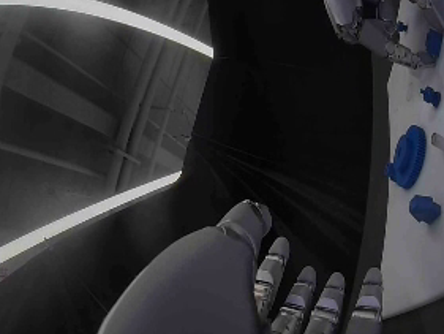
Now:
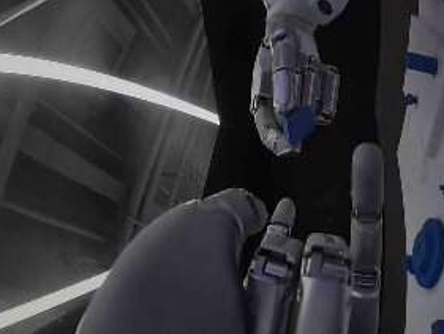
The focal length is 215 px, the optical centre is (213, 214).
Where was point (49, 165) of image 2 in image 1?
[36, 99]
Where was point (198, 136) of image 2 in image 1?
[190, 69]
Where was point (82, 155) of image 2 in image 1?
[70, 88]
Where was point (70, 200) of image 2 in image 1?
[58, 134]
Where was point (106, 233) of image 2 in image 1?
[95, 167]
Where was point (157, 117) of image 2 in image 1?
[147, 48]
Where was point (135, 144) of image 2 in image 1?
[124, 76]
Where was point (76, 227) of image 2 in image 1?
[65, 161]
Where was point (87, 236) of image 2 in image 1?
[76, 170]
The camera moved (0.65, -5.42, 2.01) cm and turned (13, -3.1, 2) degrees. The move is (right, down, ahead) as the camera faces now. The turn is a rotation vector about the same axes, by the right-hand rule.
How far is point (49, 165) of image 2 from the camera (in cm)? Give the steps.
Same point in image 1: (36, 99)
Lens distortion: too large to triangulate
Depth ≈ 175.6 cm
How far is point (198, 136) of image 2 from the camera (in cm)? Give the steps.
Same point in image 1: (190, 69)
Lens distortion: too large to triangulate
Depth ≈ 353.9 cm
